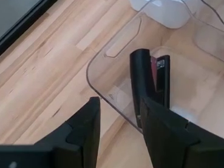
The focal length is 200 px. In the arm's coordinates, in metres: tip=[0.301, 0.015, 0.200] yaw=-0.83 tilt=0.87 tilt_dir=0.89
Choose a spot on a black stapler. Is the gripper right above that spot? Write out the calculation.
Black stapler: at (149, 80)
Spot straight below the gripper: (135, 154)
Error right in the picture: about 0.028 m
Error up in the picture: about 0.092 m
Picture right, in the arm's axes = (cos(yaw), sin(yaw)) = (cos(-0.83), sin(-0.83)) = (0.675, -0.738)
Picture up, in the arm's axes = (-sin(yaw), cos(yaw)) = (0.738, 0.675)
Move = error right * picture right + error up * picture up = 0.028 * (0.675, -0.738) + 0.092 * (0.738, 0.675) = (0.087, 0.041) m
Target = tip + move = (0.301, 0.015) + (0.087, 0.041) = (0.388, 0.056) m
Length of the move = sqrt(0.087^2 + 0.041^2) = 0.096 m
Lined up (within 0.02 m)? 0.096 >= 0.02, so no
